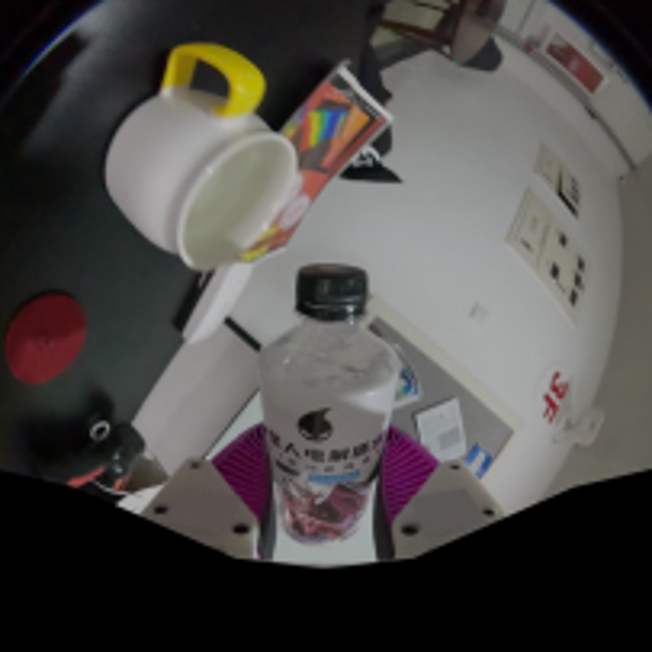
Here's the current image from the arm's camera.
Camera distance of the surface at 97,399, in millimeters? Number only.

239

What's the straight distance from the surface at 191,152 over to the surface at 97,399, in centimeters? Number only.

30.9

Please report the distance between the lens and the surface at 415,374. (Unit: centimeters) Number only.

111.3

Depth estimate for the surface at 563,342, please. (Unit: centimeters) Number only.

118.2

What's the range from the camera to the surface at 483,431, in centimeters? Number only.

110.3

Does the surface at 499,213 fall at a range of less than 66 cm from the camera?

No

